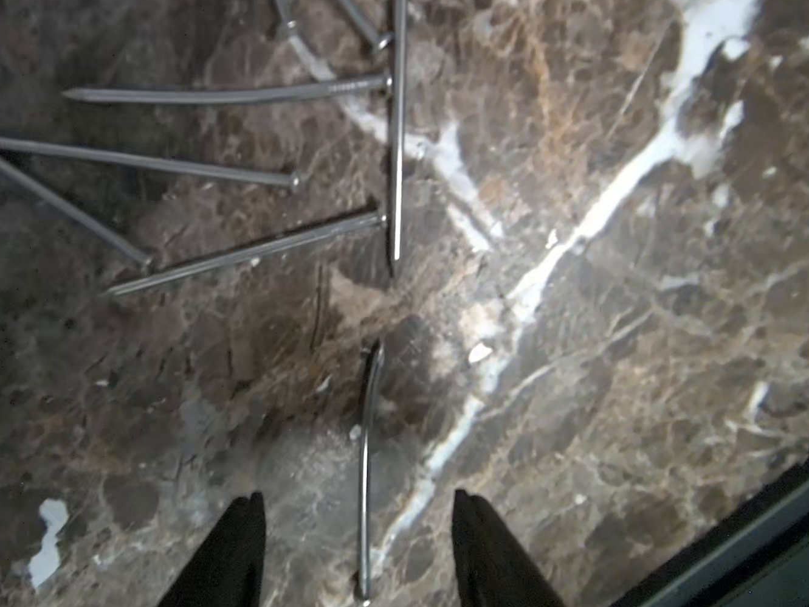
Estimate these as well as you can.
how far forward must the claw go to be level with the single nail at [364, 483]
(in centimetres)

~1.9 cm

